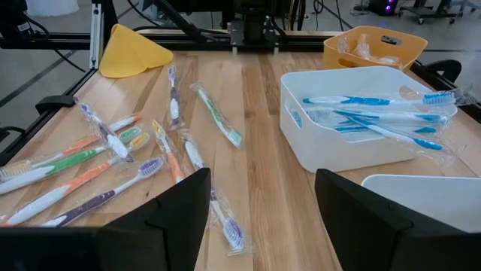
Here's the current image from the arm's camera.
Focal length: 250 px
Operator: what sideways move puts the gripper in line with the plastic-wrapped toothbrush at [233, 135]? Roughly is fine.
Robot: Approximately 2 centimeters to the left.
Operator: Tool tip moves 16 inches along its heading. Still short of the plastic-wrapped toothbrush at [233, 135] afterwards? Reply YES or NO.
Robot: NO
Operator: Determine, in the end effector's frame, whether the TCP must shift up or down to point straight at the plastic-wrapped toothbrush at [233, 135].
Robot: You'd move down.
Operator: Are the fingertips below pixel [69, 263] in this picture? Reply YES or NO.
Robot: NO.
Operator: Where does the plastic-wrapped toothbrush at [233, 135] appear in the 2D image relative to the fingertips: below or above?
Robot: The plastic-wrapped toothbrush at [233, 135] appears above the fingertips in the 2D image.
